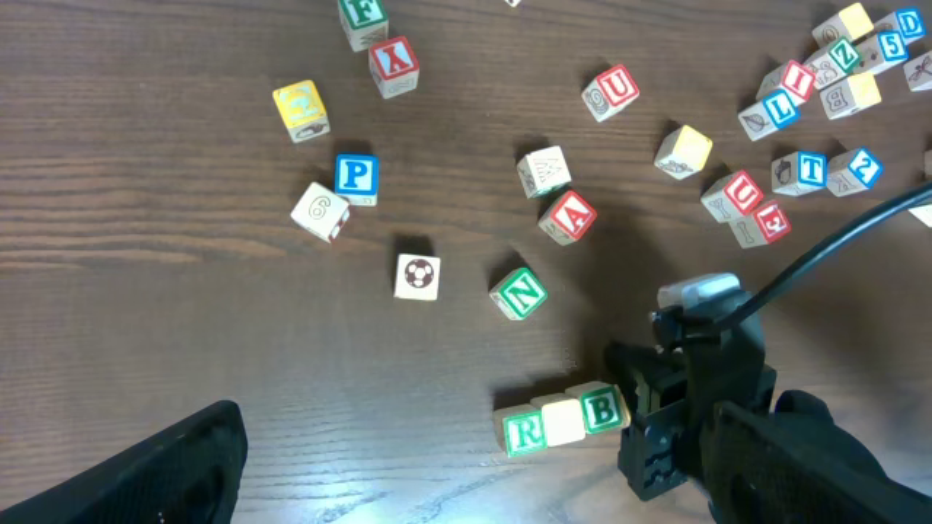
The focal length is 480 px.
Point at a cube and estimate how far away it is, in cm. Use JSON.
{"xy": [322, 210], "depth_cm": 33.3}
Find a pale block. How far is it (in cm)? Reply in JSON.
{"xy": [561, 409], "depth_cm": 34.5}
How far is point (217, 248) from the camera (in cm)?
34.6
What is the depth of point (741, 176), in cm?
40.2
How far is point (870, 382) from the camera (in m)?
0.437
